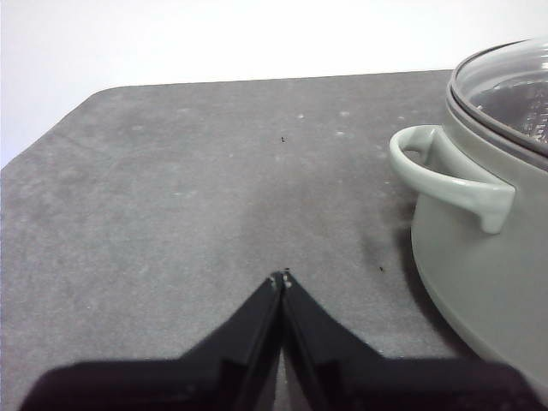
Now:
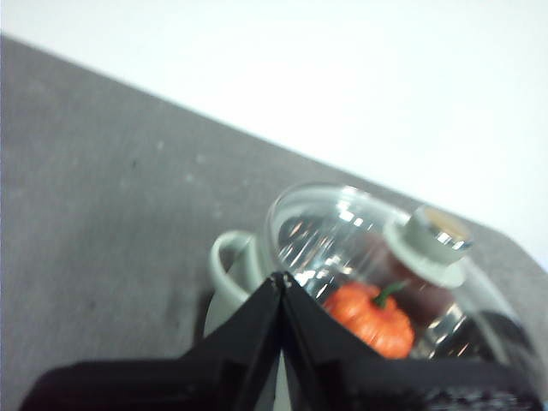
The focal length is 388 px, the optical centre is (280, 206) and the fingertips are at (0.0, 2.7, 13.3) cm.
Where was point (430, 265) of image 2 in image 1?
out of view
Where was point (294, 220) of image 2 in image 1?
[491, 94]
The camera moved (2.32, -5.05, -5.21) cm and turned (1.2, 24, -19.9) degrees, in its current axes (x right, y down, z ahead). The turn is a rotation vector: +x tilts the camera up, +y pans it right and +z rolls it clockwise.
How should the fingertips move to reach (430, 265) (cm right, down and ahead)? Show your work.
Same point in image 1: out of view, so can't triangulate
Depth ~ 27.2 cm
Right of the camera = (x - centre x) * depth / focal length = (430 - 280) * 27.2 / 388 = 10.5 cm
Down from the camera = (y - centre y) * depth / focal length = (265 - 206) * 27.2 / 388 = 4.1 cm
Offset = (right, down, depth) - fingertips = (10.5, 4.1, 27.2) - (0.0, 2.7, 13.3) = (10.5, 1.4, 13.9) cm
Would closing now pinch that exact spot? no
